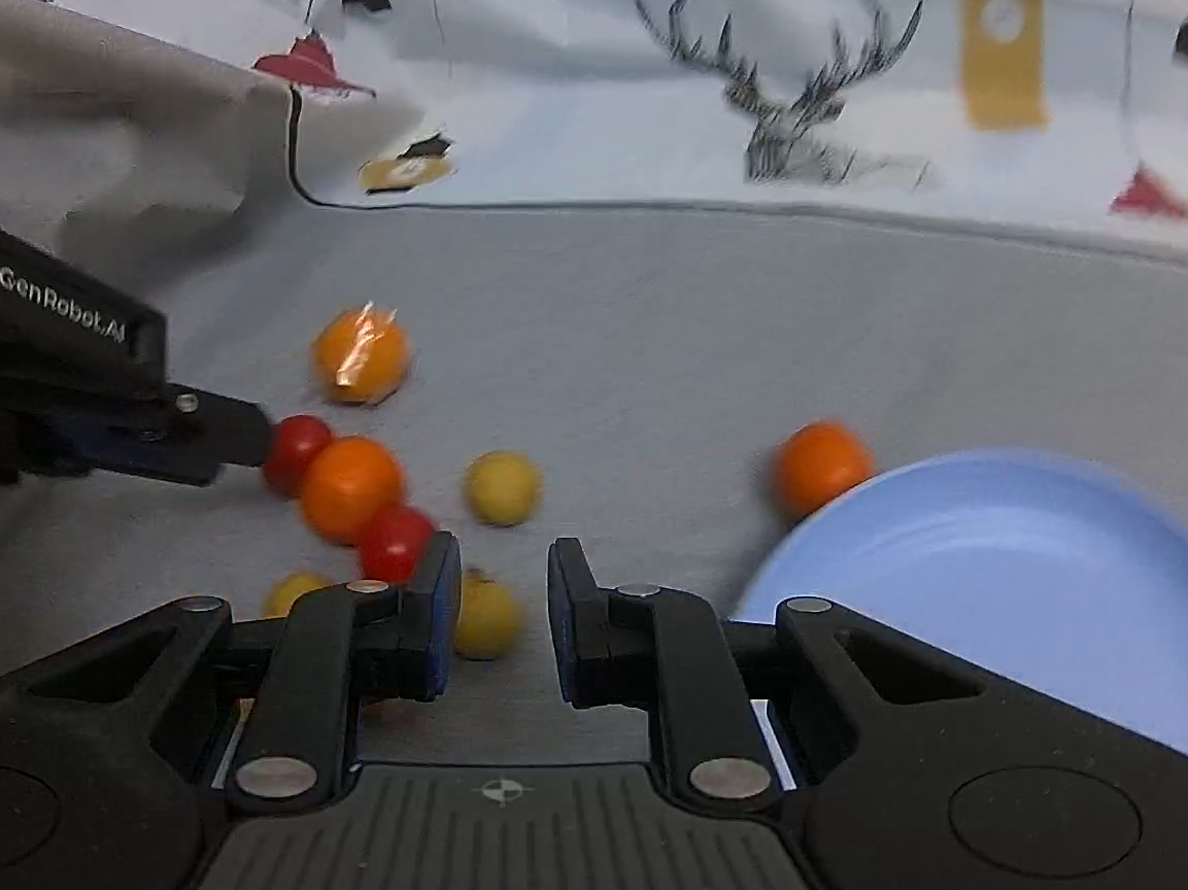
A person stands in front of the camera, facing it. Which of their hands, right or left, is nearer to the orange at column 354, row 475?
right
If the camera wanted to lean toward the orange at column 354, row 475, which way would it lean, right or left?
left
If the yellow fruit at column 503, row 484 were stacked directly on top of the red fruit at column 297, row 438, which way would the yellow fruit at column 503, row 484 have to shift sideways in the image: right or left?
left
